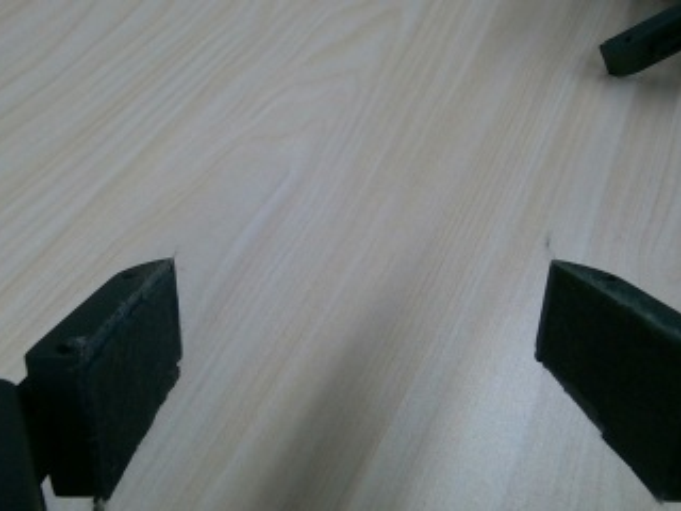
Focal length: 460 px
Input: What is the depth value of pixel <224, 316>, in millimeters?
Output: 165mm, roughly.
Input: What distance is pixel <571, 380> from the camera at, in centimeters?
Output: The depth is 8.9cm.
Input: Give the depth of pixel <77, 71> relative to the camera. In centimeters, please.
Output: Its depth is about 21.2cm.
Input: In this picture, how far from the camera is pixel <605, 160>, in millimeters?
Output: Pixel <605, 160> sits about 219mm away.
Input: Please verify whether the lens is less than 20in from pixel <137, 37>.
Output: Yes
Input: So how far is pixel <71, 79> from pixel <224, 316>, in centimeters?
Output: About 14.1cm, straight-line.
